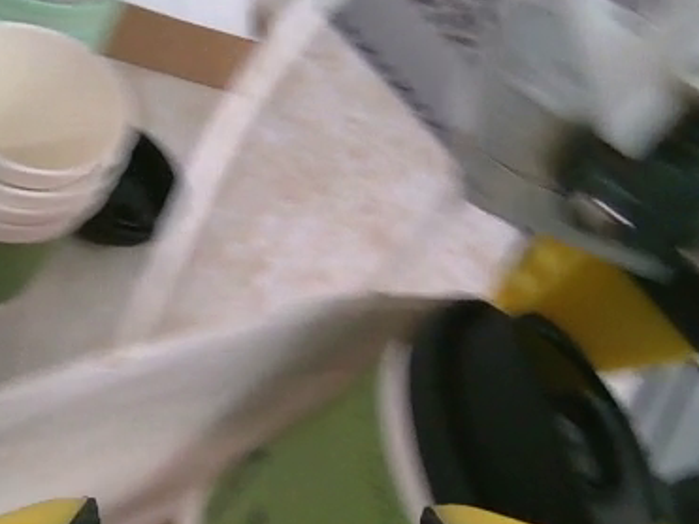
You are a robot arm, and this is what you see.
Question: Can you tell how much farther the camera is from pixel (366, 259) than from pixel (447, 496)? Round it.
Answer: From the camera, pixel (366, 259) is more distant than pixel (447, 496) by 46 centimetres.

Question: Kindly provide the distance between pixel (447, 496) and pixel (509, 409). Round it.
Answer: As the crow flies, pixel (447, 496) to pixel (509, 409) is 2 centimetres.

Question: Does the gap between the lens and pixel (607, 42) exceed 20 centimetres? Write 1 for yes and 0 for no.
Answer: 0

Question: Depth order question: does pixel (323, 468) come after pixel (125, 51) going away from the camera? Write 1 for yes and 0 for no.
Answer: 0

Question: Depth-wise, which is further back, pixel (509, 409) or pixel (675, 125)?
Answer: Of pixel (509, 409) and pixel (675, 125), the more distant from the viewpoint is pixel (509, 409).

Question: Checking: how far is pixel (366, 259) from pixel (675, 125)? Round it.
Answer: Pixel (675, 125) lies at a distance from pixel (366, 259) of about 51 centimetres.

